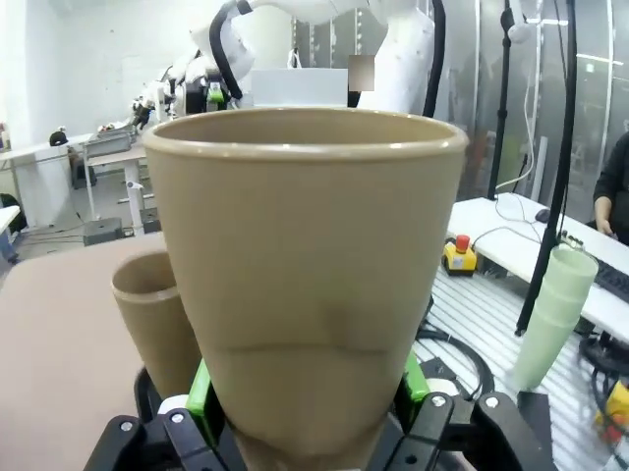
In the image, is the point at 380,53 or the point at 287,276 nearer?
the point at 287,276

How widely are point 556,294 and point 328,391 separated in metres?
0.510

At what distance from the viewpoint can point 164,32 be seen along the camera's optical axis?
350.3cm

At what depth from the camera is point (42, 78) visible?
266.5 centimetres

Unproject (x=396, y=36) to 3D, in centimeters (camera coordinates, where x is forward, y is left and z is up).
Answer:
(59.8, -16.0, 39.4)

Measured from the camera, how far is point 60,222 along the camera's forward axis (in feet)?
10.135

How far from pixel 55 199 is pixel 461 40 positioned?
4162mm

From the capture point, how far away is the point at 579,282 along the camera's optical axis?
41.2 cm

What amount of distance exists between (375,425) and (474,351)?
0.606 metres

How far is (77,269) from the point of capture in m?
0.601

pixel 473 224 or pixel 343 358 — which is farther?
pixel 473 224

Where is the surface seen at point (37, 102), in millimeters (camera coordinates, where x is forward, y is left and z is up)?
(2617, 2786, 1394)

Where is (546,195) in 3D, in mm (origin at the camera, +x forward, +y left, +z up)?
(2264, -1751, 336)

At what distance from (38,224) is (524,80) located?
4.647m

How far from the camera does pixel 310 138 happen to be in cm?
11.6

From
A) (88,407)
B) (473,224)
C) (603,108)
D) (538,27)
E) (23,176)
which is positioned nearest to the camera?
(88,407)

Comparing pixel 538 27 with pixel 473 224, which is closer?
pixel 473 224

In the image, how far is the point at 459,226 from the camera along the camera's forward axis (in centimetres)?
99.9

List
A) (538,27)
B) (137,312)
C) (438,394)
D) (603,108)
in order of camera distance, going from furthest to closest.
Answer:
(538,27) > (603,108) > (137,312) > (438,394)

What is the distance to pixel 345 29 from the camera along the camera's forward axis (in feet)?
11.896

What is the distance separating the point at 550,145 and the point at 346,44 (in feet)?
8.496

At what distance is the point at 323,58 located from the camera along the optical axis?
4106 mm

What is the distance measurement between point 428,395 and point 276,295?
64 mm
